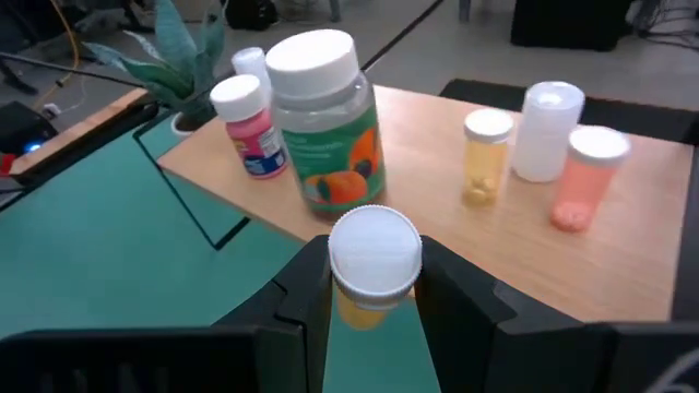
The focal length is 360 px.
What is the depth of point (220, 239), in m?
0.419
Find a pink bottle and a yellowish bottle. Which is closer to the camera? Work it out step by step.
Pink bottle: pixel (597, 145), depth ≈ 17.9 cm
Yellowish bottle: pixel (488, 124), depth ≈ 20.1 cm
Compare the depths: 17.9 < 20.1
Closer to the camera: pink bottle
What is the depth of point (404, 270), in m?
0.091
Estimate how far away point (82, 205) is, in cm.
48.7
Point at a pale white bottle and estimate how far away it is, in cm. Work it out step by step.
Location: (554, 99)
Endpoints: (534, 182), (559, 82)
Apparent size = sqrt((559 - 534)^2 + (182 - 82)^2) = 103 px
Actual size ≈ 6.6 cm
Depth = focal length * actual size / apparent size = 360 * 6.6 / 103 = 23.1 cm
